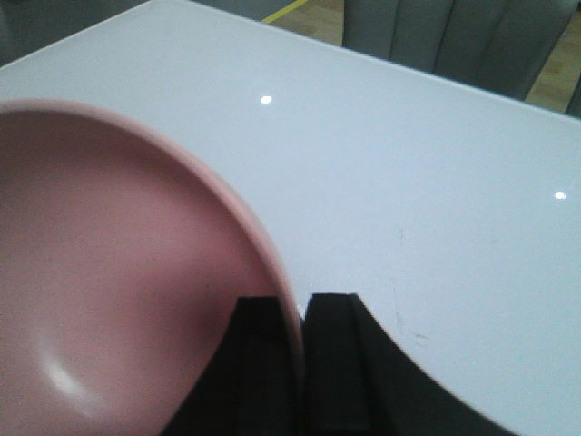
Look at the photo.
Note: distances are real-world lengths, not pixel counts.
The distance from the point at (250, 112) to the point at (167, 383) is 44.9 cm.
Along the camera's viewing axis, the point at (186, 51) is 67.9 cm out.
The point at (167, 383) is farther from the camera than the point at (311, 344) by 6.4 cm.
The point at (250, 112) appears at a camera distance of 57.1 cm.
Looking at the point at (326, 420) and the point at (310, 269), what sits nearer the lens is the point at (326, 420).
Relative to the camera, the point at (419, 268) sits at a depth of 40.4 cm.
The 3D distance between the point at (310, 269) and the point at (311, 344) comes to 30.8 cm.
